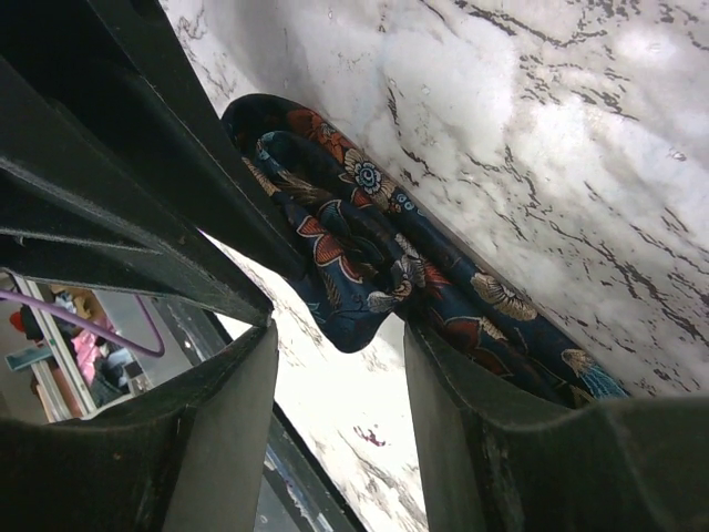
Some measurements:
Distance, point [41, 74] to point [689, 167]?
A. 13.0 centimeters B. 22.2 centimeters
A
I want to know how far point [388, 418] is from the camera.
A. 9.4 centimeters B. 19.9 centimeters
B
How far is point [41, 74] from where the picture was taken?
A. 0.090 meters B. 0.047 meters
A
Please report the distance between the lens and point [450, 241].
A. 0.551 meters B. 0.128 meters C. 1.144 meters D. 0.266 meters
B
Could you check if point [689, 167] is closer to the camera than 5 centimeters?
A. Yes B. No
B
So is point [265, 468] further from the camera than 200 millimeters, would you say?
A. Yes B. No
A
